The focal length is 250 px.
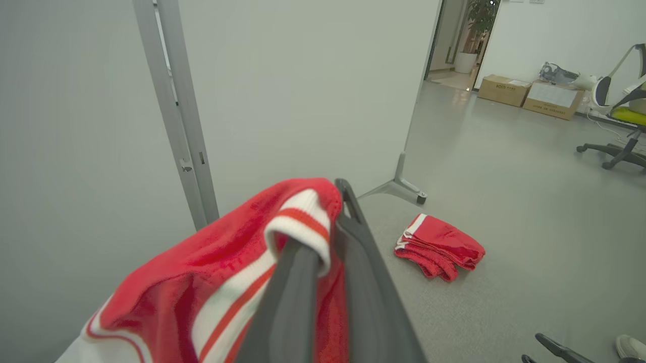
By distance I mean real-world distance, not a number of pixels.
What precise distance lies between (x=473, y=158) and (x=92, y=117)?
2158 millimetres

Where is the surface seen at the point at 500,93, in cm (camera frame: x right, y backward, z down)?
(232.7, -320.2, -107.8)

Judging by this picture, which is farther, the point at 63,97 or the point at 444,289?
the point at 444,289

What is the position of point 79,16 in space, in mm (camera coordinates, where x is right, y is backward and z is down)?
(-348, -327, -227)

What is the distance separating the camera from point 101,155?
1.364 ft

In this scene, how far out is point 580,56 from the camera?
256.1cm

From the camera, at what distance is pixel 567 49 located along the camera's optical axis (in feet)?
8.581

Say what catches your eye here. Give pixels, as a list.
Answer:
- garment (211, 262)
- office chair (616, 150)

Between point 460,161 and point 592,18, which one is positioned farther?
point 592,18

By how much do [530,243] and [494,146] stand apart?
1.223 meters

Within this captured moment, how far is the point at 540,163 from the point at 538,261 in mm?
1220

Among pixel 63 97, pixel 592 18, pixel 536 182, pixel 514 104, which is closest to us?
pixel 63 97

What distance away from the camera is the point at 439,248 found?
485 mm

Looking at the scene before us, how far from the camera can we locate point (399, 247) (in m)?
0.506

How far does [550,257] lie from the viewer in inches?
42.94

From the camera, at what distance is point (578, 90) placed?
8.513 ft

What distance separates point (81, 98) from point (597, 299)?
1.662 m

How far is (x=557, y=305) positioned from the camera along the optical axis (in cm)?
44.9
